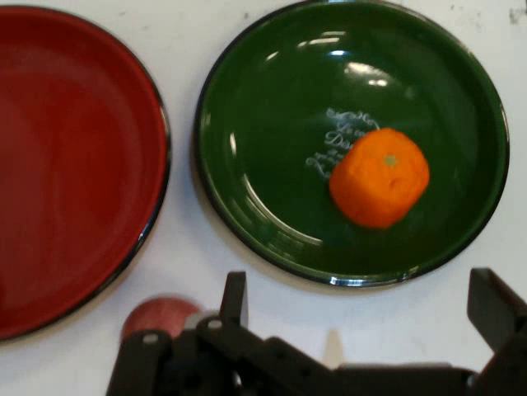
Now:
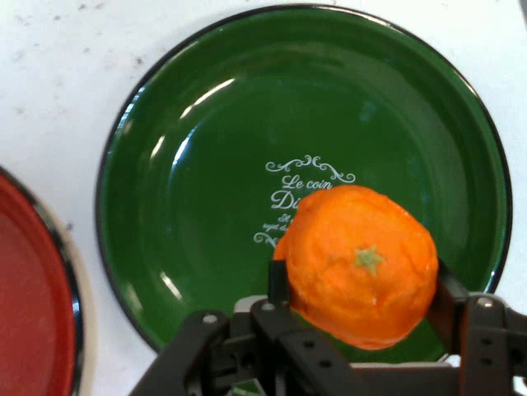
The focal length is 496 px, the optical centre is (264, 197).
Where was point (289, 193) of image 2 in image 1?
[340, 135]
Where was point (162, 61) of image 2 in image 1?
[272, 13]
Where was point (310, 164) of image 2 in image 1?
[361, 118]
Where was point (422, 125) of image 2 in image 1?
[450, 108]
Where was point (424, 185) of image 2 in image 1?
[443, 152]
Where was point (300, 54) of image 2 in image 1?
[371, 37]
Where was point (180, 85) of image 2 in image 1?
[278, 36]
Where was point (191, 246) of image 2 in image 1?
[257, 155]
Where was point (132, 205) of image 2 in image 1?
[221, 111]
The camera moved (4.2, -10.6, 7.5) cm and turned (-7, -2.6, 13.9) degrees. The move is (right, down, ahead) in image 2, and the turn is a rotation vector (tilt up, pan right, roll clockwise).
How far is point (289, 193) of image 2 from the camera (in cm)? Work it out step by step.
In image 1: (340, 135)
Lens distortion: small
Corrected for the turn = (340, 135) rotated by (7, 2.6, -13.9) degrees = (340, 52)
Parallax in y = 52 - 193 = -141 px
Pixels from centre = 52 - 197 = -145 px
Depth = (focal length * move down - pixels from centre * move ahead) / parallax = (496 * (-10.6) - (-145) * 7.5) / (-141) = (-5257.6 - (-1087.5)) / (-141) = -4170.1 / (-141) = 29.6 cm
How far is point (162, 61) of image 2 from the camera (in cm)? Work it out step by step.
In image 1: (272, 13)
Lens distortion: small
Corrected for the turn = (272, 13) rotated by (7, 2.6, -13.9) degrees = (241, -58)
Parallax in y = -58 - 61 = -119 px
Pixels from centre = -58 - 197 = -255 px
Depth = (focal length * move down - pixels from centre * move ahead) / parallax = (496 * (-10.6) - (-255) * 7.5) / (-119) = (-5257.6 - (-1912.5)) / (-119) = -3345.1 / (-119) = 28.1 cm
